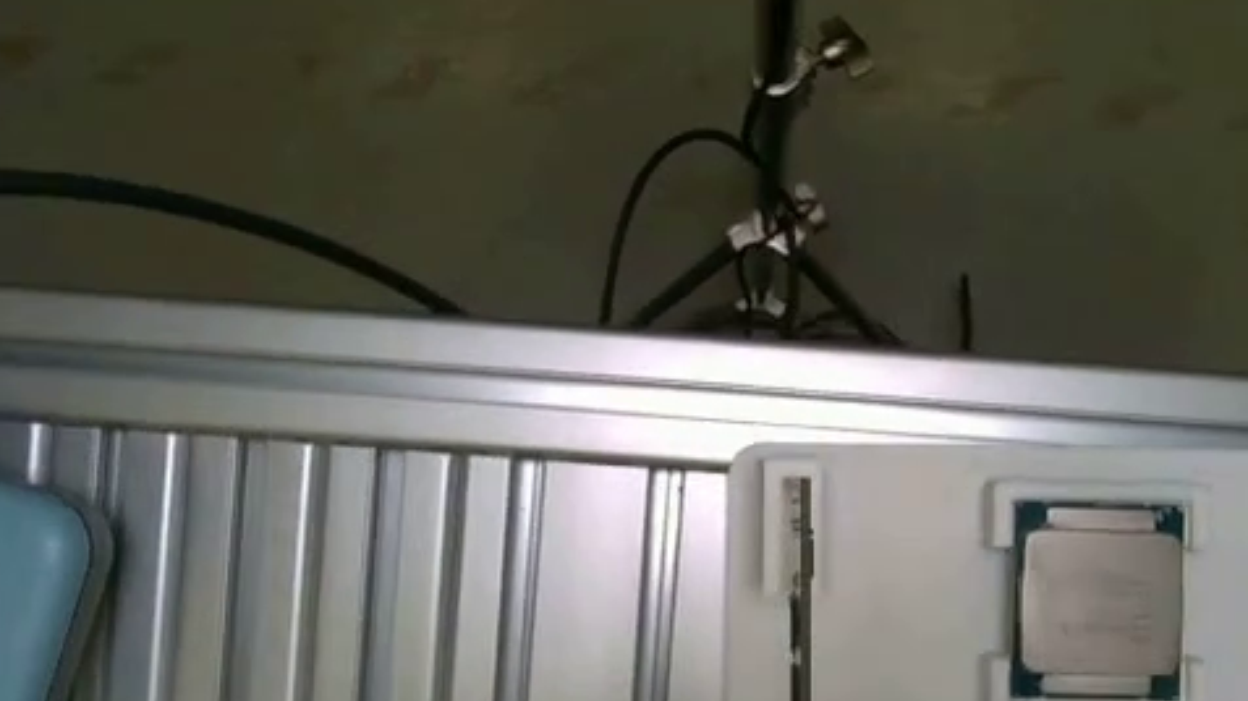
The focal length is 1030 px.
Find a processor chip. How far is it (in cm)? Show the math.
Pixel: (1102, 568)
Edges: (1096, 696), (1100, 505)
Apparent size = √((1100 − 1096)² + (696 − 505)²) = 191 px
Actual size ≈ 5.1 cm
Depth = focal length × actual size / apparent size = 1030 × 5.1 / 191 = 27.5 cm
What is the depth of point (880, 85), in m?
1.177
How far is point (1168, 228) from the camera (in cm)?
116.0
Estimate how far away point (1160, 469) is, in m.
0.283
